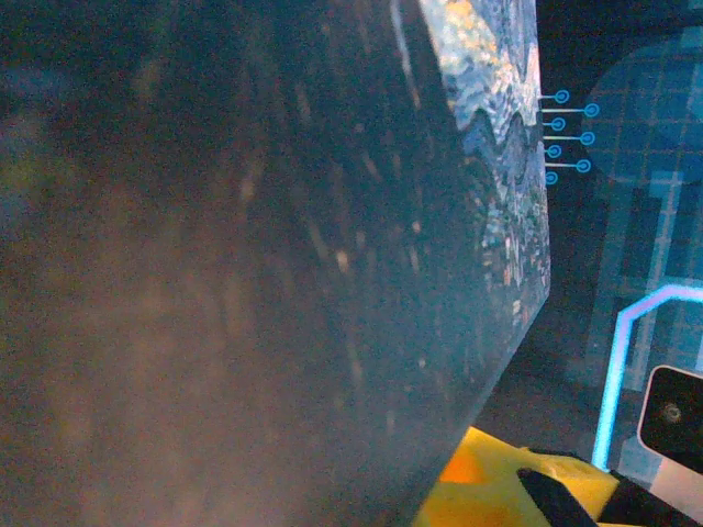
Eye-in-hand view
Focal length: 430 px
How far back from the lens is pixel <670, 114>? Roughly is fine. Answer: 53 centimetres
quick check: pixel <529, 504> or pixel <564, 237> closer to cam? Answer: Pixel <529, 504>
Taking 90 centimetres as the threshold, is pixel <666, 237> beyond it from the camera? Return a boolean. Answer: False
